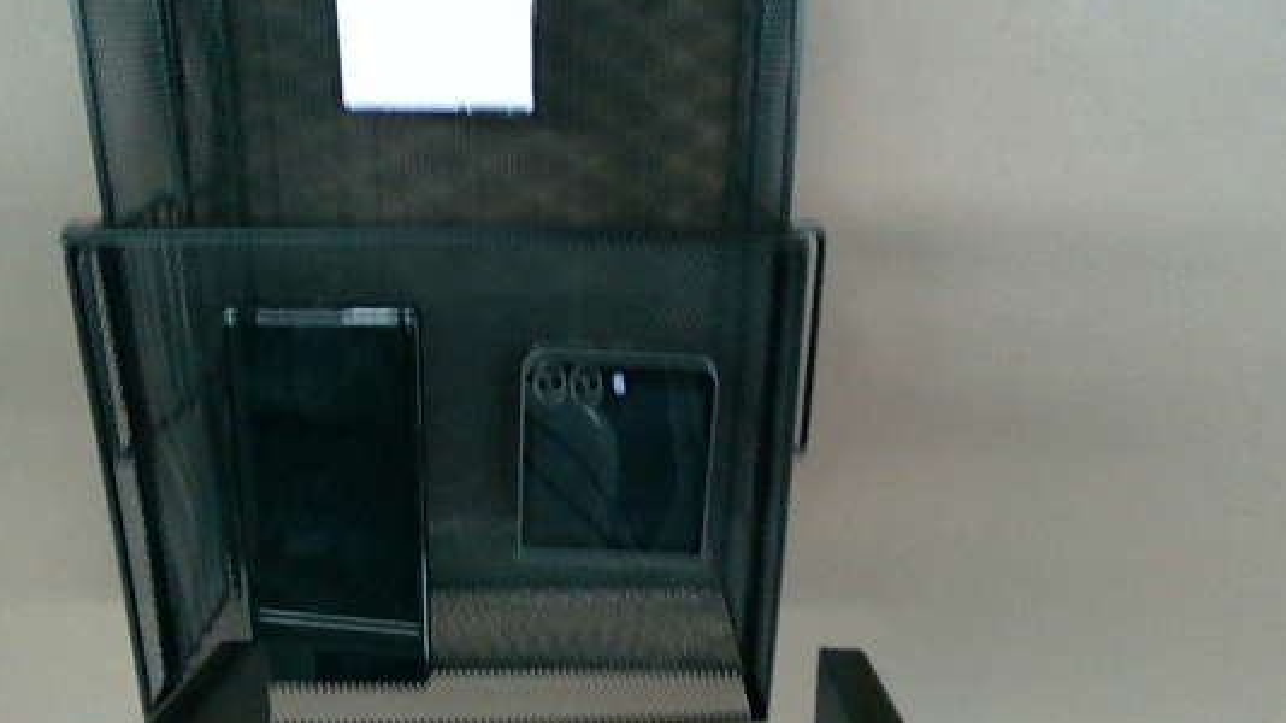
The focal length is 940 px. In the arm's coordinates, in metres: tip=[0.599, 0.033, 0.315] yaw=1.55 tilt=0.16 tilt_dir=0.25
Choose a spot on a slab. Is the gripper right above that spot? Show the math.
Slab: at (331, 488)
Where the gripper would land: (555, 355)
Error right in the picture ≈ -0.091 m
Error up in the picture ≈ -0.056 m
Picture right, in the arm's axes = (cos(yaw), sin(yaw)) = (cos(1.55), sin(1.55)) = (0.021, 1.000)
Picture up, in the arm's axes = (-sin(yaw), cos(yaw)) = (-1.000, 0.021)
Move = error right × picture right + error up × picture up = -0.091 × (0.021, 1.000) + (-0.056) × (-1.000, 0.021) = (0.054, -0.092) m
Goal = tip + move = (0.599, 0.033) + (0.054, -0.092) = (0.653, -0.059) m
Distance to move = √(0.054² + (-0.092)²) = 0.107 m
Lined up (within 0.02 m)? 0.107 ≥ 0.02, so no
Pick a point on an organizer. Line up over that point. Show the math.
Organizer: at (779, 66)
Where the gripper would land: (555, 355)
Error right in the picture ≈ 0.087 m
Error up in the picture ≈ 0.102 m
Picture right, in the arm's axes = (cos(yaw), sin(yaw)) = (cos(1.55), sin(1.55)) = (0.021, 1.000)
Picture up, in the arm's axes = (-sin(yaw), cos(yaw)) = (-1.000, 0.021)
Move = error right × picture right + error up × picture up = 0.087 × (0.021, 1.000) + 0.102 × (-1.000, 0.021) = (-0.100, 0.089) m
Goal = tip + move = (0.599, 0.033) + (-0.100, 0.089) = (0.499, 0.122) m
Distance to move = √((-0.100)² + 0.089²) = 0.134 m
Lined up before the move (within 0.02 m)? 0.134 ≥ 0.02, so no
